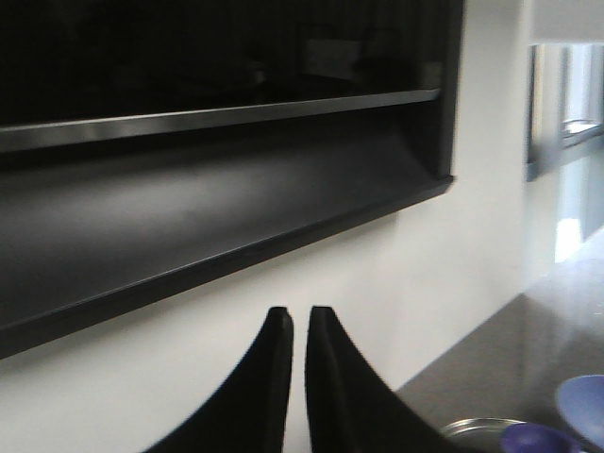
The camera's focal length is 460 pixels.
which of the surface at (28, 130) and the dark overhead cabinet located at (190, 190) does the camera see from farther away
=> dark overhead cabinet located at (190, 190)
